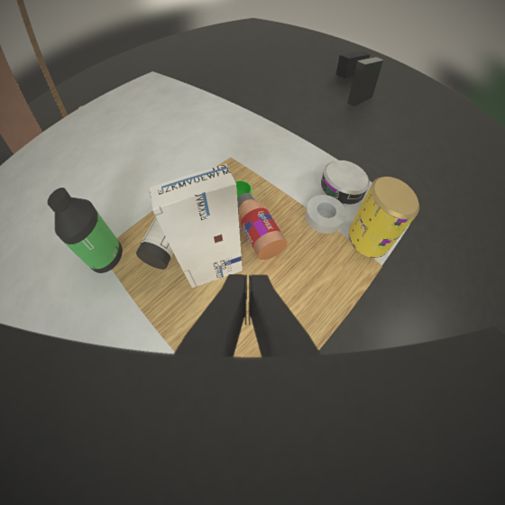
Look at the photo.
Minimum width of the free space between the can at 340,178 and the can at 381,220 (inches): 1.3
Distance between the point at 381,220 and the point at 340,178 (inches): 5.6
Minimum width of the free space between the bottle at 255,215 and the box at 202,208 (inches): 0.9
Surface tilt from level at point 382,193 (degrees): 0
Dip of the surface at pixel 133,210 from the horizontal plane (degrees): 0
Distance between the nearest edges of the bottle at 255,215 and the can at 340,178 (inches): 4.7
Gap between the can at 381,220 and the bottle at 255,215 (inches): 4.1
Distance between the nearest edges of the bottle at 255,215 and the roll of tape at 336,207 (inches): 2.3
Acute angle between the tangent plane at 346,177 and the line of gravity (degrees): 90
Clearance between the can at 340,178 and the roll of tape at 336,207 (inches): 0.4
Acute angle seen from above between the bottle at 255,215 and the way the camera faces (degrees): 25
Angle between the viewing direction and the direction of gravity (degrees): 30
